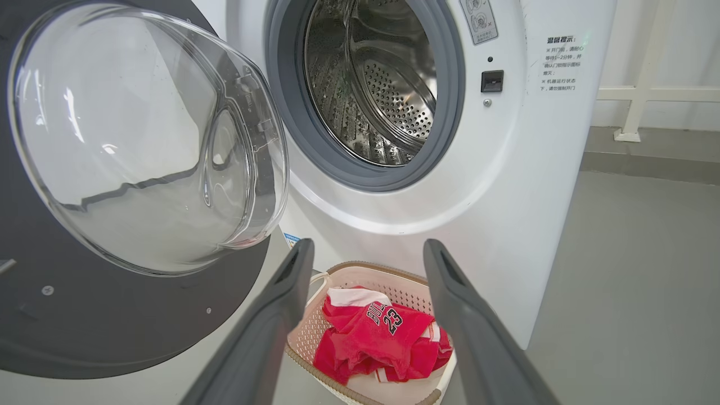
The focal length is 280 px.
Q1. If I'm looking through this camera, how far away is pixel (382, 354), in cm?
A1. Approximately 41.3 cm

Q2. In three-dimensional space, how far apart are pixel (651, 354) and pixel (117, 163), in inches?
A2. Approximately 32.6 in

